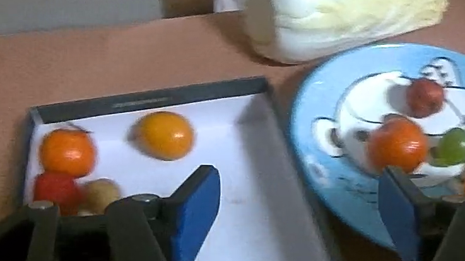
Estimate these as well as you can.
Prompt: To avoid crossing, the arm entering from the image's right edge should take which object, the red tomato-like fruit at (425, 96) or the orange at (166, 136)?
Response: the red tomato-like fruit

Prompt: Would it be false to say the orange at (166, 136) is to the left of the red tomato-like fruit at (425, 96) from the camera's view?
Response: no

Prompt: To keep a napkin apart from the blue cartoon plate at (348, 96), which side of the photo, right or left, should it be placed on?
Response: left

